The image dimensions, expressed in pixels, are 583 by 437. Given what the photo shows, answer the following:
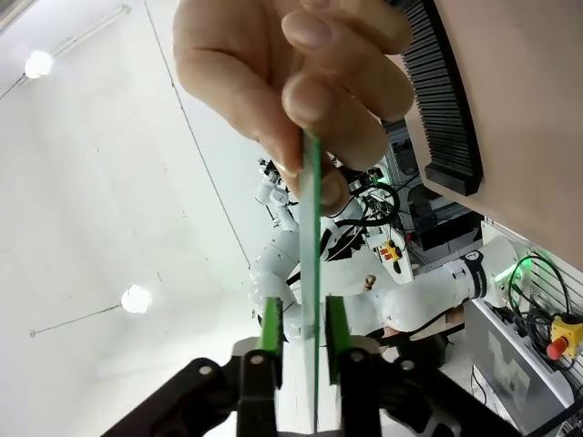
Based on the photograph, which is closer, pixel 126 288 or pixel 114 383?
pixel 114 383

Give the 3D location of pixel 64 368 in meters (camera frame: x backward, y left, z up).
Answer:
(-3.880, 3.563, -2.218)

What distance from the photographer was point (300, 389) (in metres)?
3.14

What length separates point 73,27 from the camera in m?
3.60

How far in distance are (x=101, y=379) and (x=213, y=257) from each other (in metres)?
2.91

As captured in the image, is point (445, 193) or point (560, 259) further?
point (445, 193)

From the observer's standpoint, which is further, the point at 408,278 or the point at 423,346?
the point at 423,346

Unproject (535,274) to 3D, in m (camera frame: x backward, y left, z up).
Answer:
(-0.649, -0.599, -0.120)

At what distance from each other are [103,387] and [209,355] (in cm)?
192.5

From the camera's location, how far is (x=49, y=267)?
4275 mm

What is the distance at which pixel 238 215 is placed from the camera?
5.41 metres

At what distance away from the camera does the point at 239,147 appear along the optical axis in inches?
196.86

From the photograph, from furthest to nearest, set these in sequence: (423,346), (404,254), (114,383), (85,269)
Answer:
(85,269), (114,383), (423,346), (404,254)

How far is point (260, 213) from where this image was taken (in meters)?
5.46

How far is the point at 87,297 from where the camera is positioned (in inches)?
194.04

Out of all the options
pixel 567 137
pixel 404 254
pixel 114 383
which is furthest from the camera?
pixel 114 383

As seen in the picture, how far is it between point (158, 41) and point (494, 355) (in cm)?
534.8

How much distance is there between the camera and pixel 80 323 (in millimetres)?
4583

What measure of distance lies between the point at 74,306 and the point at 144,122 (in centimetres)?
327.6

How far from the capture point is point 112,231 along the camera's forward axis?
5112 mm

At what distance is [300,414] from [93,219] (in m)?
4.57

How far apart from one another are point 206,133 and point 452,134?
15.580 feet

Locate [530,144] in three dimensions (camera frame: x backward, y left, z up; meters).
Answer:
(-0.377, -0.344, 0.118)
